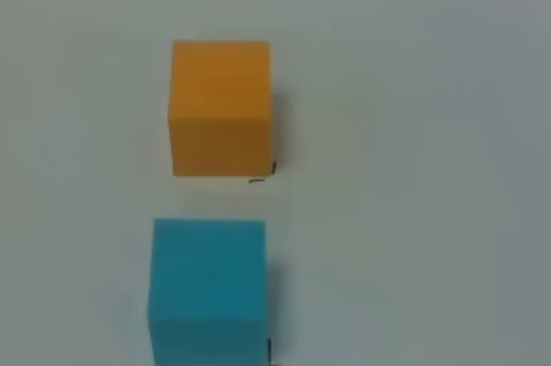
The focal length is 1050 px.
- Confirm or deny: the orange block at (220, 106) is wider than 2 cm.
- Yes
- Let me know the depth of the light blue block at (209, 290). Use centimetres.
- 36.8 cm
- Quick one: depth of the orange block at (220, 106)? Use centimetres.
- 41.4 cm
